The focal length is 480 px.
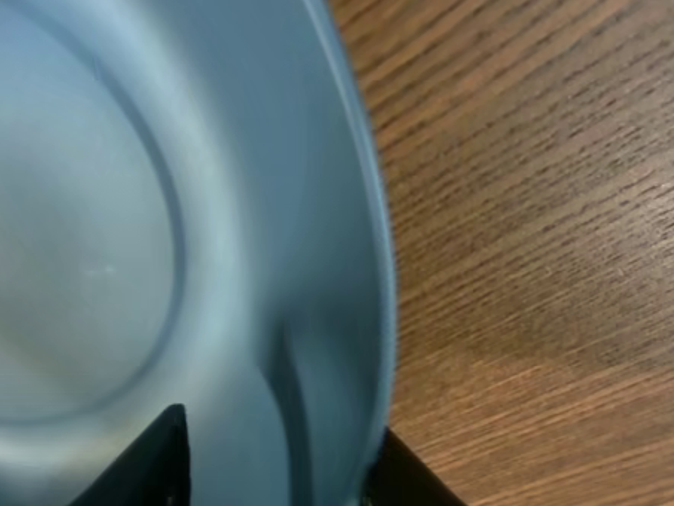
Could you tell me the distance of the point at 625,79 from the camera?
0.100 m

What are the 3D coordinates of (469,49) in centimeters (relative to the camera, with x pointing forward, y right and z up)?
(9.7, 2.5, 4.0)

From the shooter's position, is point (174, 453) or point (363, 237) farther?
point (363, 237)

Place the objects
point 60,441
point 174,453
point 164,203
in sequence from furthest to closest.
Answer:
point 60,441 → point 164,203 → point 174,453

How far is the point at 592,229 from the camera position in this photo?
11.2 centimetres

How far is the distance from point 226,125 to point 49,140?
40 millimetres

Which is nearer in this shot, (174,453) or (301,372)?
(174,453)

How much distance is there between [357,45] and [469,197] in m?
0.040

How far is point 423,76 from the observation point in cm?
9.9

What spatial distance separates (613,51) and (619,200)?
30 millimetres

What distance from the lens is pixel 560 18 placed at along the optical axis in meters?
0.096

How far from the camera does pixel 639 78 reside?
0.100 m

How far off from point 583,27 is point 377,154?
4.4 centimetres

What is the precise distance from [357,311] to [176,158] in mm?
53

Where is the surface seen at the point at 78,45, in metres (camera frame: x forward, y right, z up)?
(0.091, -0.052, 0.042)

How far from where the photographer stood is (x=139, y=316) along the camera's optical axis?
11.5 cm

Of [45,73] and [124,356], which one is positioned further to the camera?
[124,356]

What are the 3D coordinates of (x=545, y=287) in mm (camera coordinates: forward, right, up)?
(117, 47, -8)

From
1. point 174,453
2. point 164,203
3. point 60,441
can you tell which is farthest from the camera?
point 60,441

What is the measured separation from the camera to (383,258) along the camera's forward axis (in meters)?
0.110

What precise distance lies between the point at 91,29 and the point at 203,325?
69mm

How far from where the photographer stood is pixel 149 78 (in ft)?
0.309

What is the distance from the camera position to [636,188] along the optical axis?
0.108 meters
